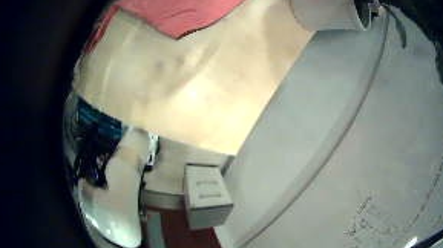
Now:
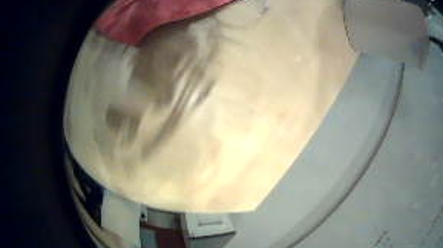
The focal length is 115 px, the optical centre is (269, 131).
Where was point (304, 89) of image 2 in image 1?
[257, 60]
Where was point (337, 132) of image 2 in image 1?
[318, 106]
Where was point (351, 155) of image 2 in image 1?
[330, 125]
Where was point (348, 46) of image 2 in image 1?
[300, 28]
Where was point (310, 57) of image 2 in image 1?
[259, 40]
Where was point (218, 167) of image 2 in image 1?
[206, 106]
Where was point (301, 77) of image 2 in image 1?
[253, 53]
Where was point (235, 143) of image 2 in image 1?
[215, 90]
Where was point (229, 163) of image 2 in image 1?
[212, 104]
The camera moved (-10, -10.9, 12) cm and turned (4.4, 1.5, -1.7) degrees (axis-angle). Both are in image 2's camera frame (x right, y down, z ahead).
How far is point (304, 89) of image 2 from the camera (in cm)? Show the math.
Match in image 1: (257, 60)
Lens distortion: too large to triangulate
Depth ≈ 19.6 cm
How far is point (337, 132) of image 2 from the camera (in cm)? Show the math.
Match in image 1: (318, 106)
Lens distortion: too large to triangulate
Depth ≈ 65.2 cm
